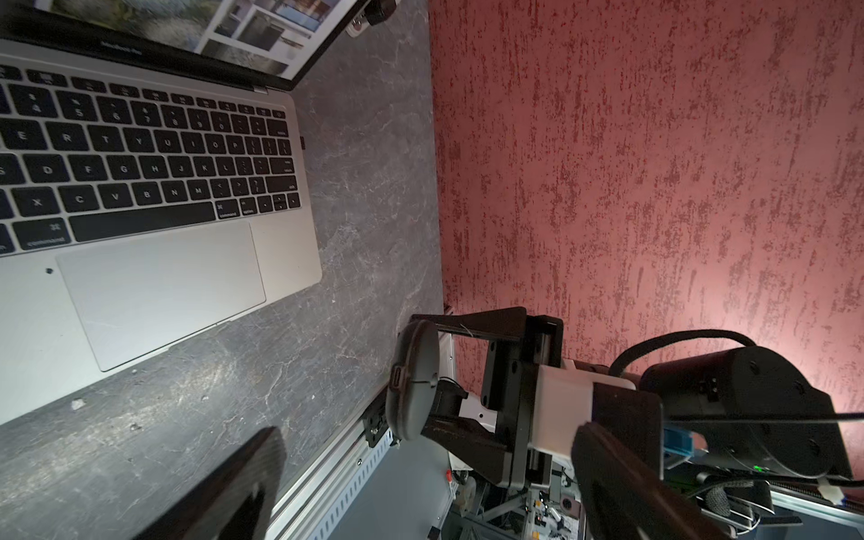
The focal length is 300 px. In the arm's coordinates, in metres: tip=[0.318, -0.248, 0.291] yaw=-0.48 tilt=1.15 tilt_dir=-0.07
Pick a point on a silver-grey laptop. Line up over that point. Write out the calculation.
Silver-grey laptop: pixel (157, 231)
Going straight down, the gripper lands at: (84, 328)
Offset right in the image ≈ 0.046 m
Offset up in the image ≈ 0.065 m
Image right, in the arm's axes = (cos(yaw), sin(yaw)) = (cos(-0.48), sin(-0.48)) = (0.887, -0.462)
Image up, in the arm's axes = (-sin(yaw), cos(yaw)) = (0.462, 0.887)
Move = offset right · image right + offset up · image up = 0.046 · (0.887, -0.462) + 0.065 · (0.462, 0.887) = (0.071, 0.036) m
Target = tip + move = (0.318, -0.248) + (0.071, 0.036) = (0.389, -0.212) m
Distance to move = √(0.071² + 0.036²) = 0.080 m
Already lined up (within 0.02 m)? 0.080 ≥ 0.02, so no
